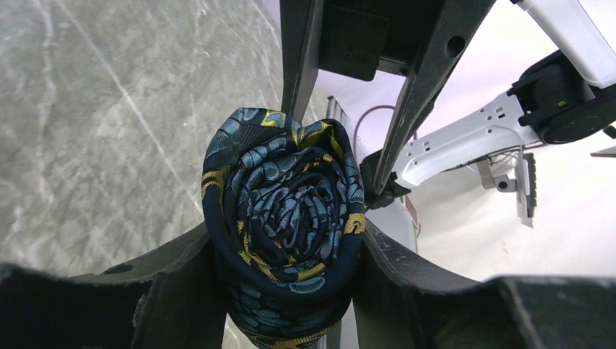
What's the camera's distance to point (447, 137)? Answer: Roughly 45.4 centimetres
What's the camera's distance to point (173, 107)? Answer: Roughly 35.8 centimetres
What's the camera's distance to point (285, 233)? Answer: Roughly 11.2 centimetres
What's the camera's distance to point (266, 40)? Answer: Roughly 59.0 centimetres
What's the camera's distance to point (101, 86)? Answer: Roughly 29.3 centimetres
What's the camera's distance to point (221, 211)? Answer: Roughly 10.0 centimetres
